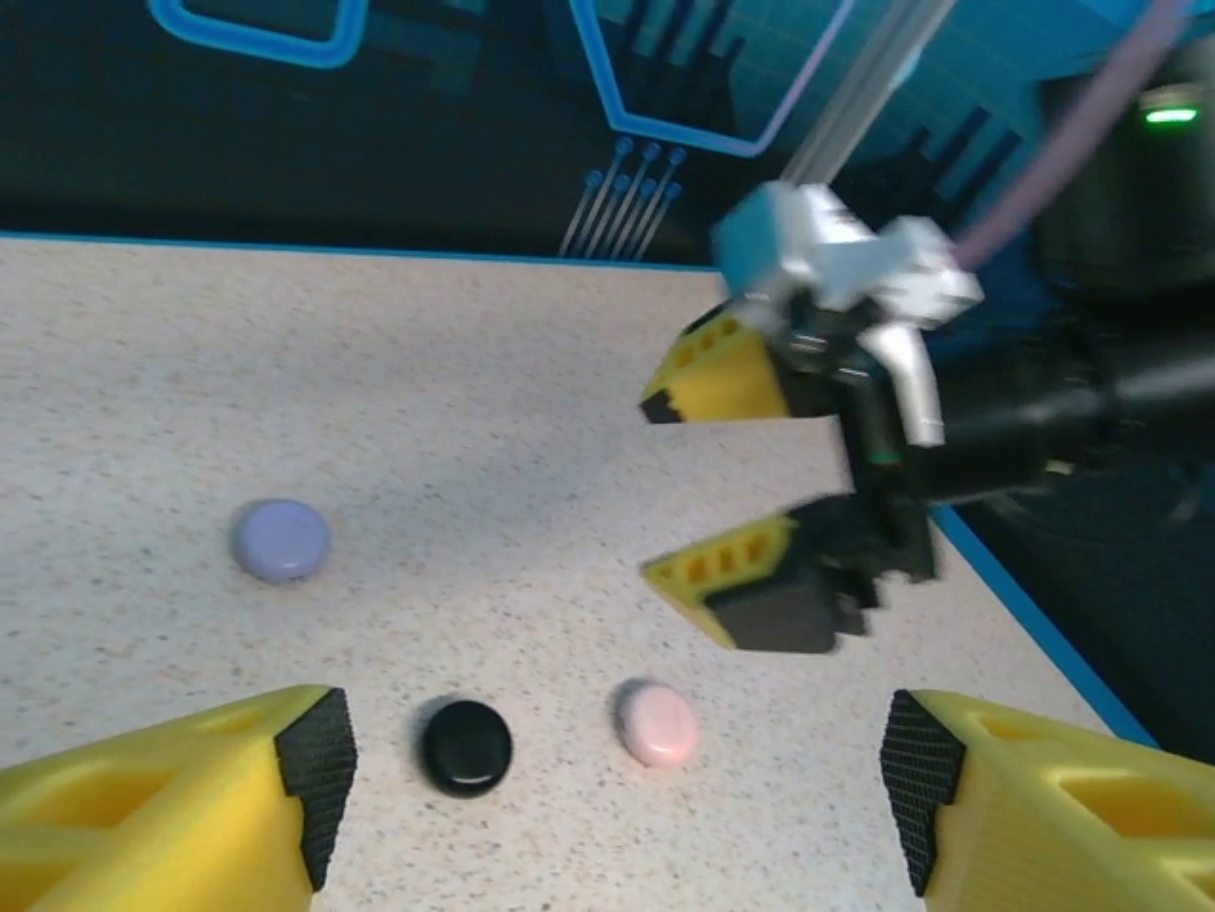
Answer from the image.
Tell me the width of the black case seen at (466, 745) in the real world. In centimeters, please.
4.7 cm.
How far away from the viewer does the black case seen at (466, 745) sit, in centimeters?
37.6 cm.
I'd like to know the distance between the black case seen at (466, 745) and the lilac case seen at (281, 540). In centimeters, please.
15.3 cm.
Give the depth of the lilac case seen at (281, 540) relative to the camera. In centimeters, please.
41.1 cm.
